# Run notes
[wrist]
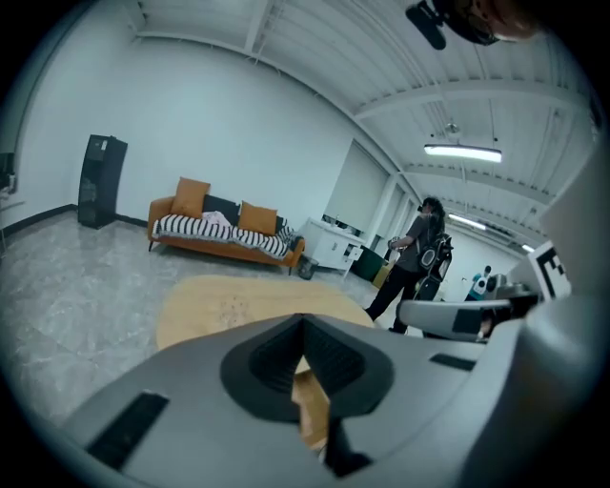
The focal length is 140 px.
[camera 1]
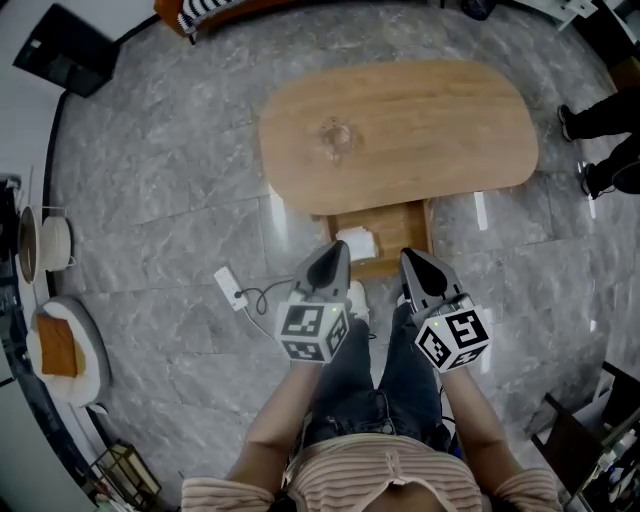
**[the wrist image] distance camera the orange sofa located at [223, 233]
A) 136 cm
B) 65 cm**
A)

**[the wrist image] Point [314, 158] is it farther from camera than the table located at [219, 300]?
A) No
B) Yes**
B)

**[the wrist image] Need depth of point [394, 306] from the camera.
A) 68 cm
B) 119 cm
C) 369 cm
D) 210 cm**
D)

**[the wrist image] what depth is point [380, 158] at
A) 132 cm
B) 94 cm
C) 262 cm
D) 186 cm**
C)

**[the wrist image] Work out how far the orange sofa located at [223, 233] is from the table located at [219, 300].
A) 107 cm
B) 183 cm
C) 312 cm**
A)

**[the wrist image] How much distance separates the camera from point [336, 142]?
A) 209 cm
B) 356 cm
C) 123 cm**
A)

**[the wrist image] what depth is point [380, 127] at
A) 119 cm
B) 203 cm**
B)

